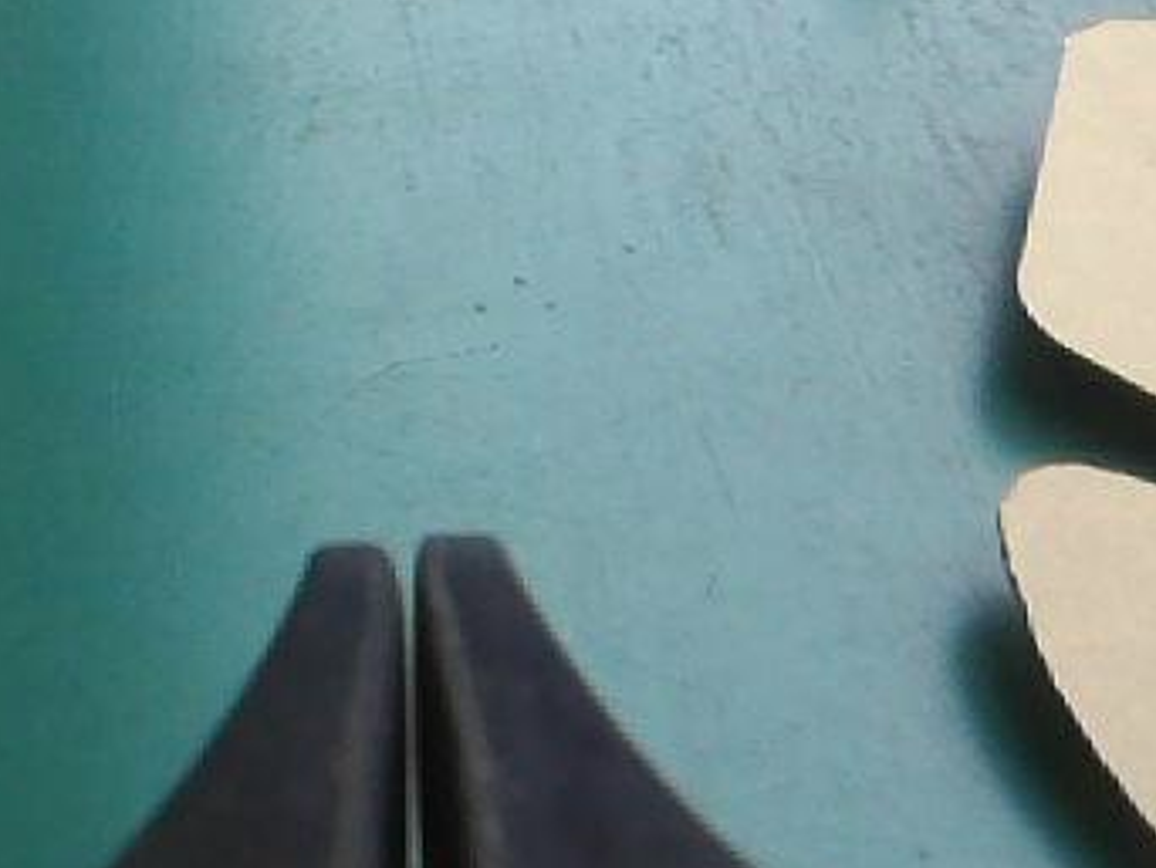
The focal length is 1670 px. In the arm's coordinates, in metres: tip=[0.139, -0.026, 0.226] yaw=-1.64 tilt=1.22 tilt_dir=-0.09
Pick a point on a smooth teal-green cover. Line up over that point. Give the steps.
Smooth teal-green cover: at (1, 177)
Spot straight below the gripper: below the picture
Offset right in the picture ≈ -0.093 m
Offset up in the picture ≈ 0.266 m
Picture right, in the arm's axes = (cos(yaw), sin(yaw)) = (cos(-1.64), sin(-1.64)) = (-0.069, -0.998)
Picture up, in the arm's axes = (-sin(yaw), cos(yaw)) = (0.998, -0.069)
Move = offset right × picture right + offset up × picture up = -0.093 × (-0.069, -0.998) + 0.266 × (0.998, -0.069) = (0.272, 0.074) m
Goal = tip + move = (0.139, -0.026) + (0.272, 0.074) = (0.411, 0.048) m
Length of the move = √(0.272² + 0.074²) = 0.282 m
Lined up before the move (within 0.02 m)? 0.282 ≥ 0.02, so no
